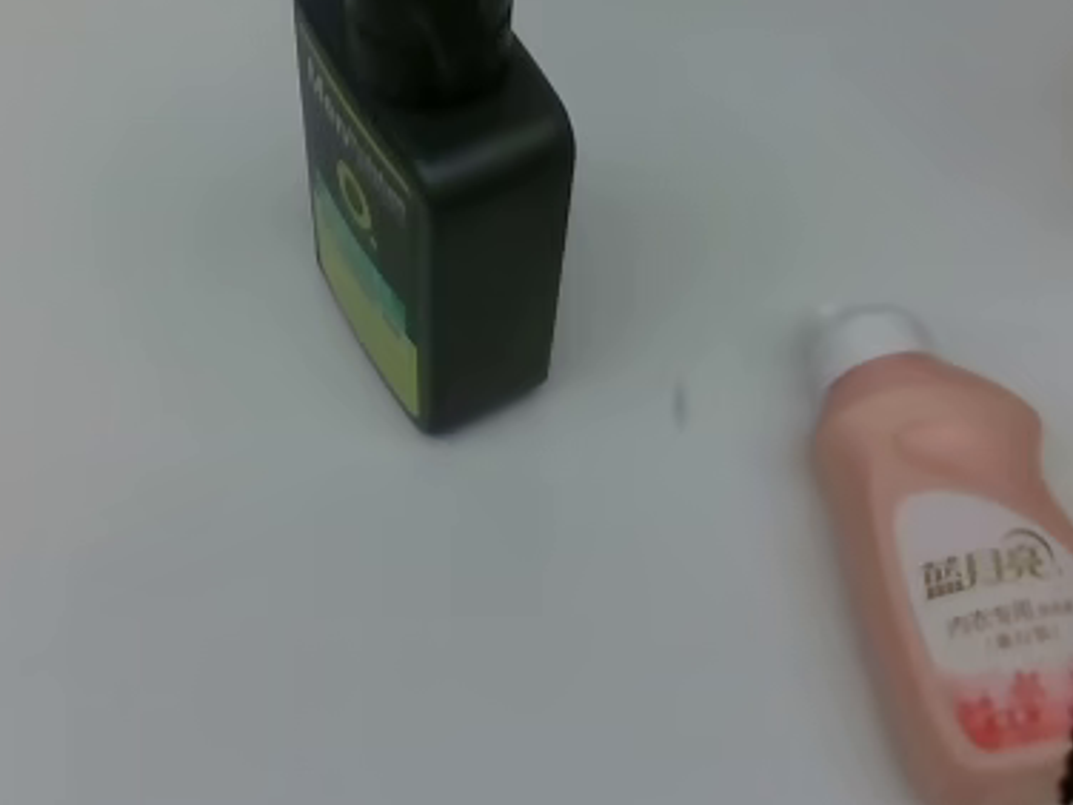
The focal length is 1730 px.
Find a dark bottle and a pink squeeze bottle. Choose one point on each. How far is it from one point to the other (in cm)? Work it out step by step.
Dark bottle: pixel (440, 155), depth ~ 34.0 cm
Pink squeeze bottle: pixel (974, 575), depth ~ 36.8 cm
Difference across the image ~ 14.2 cm
Depth difference = 36.8 - 34.0 = 2.8 cm
Distance = sqrt(difference across the image**2 + depth difference**2) = sqrt(14.2**2 + 2.8**2) = 14.5 cm
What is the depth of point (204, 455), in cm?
42.0
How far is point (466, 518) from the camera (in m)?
0.411
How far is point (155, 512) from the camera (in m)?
0.411
